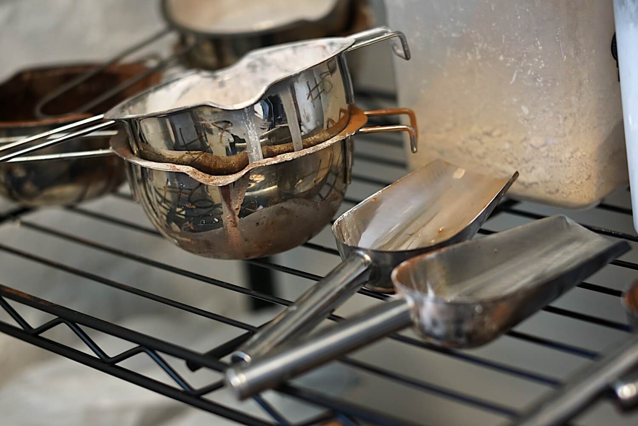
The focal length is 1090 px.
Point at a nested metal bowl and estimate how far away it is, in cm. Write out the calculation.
Pixel: (250, 104)
Endpoints: (130, 140), (408, 56)
Apparent size = √((408 - 130)² + (140 - 56)²) = 290 px
Real size ≈ 17.3 cm
Depth = focal length × real size / apparent size = 1090 × 17.3 / 290 = 65.0 cm
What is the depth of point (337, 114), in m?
0.670
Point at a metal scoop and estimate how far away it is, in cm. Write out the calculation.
Pixel: (453, 295)
Endpoints: (229, 382), (622, 241)
Apparent size = √((622 - 229)² + (382 - 241)²) = 418 px
Real size ≈ 22.1 cm
Depth = focal length × real size / apparent size = 1090 × 22.1 / 418 = 57.6 cm
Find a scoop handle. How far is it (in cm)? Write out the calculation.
Pixel: (319, 349)
Endpoints: (229, 387), (408, 309)
Apparent size = √((408 - 229)² + (387 - 309)²) = 195 px
Real size ≈ 9.6 cm
Depth = focal length × real size / apparent size = 1090 × 9.6 / 195 = 53.7 cm
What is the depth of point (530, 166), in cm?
71.0
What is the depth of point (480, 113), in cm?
72.2
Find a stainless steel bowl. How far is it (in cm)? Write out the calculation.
Pixel: (246, 196)
Endpoints: (146, 211), (414, 135)
Apparent size = √((414 - 146)² + (211 - 135)²) = 279 px
Real size ≈ 16.8 cm
Depth = focal length × real size / apparent size = 1090 × 16.8 / 279 = 65.6 cm
